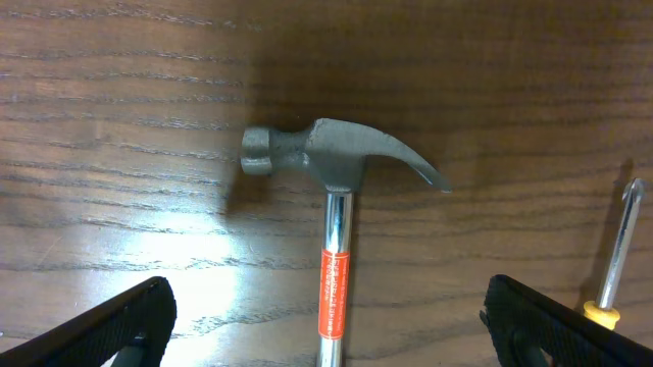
Would a gripper moving from the screwdriver at (602, 312) to the hammer at (324, 151) need to go leftward in the frame? Answer in JSON.
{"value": "yes"}
In image pixels, stepping by dx = x of the hammer at (324, 151) minus x of the screwdriver at (602, 312) moves you which way, right or left? Answer in JSON.
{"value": "left"}
If pixel rows were numbered from the bottom of the photo upward, which of the hammer at (324, 151) or the screwdriver at (602, 312) would sit on a higher-numbered row? Answer in JSON.
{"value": "the hammer"}
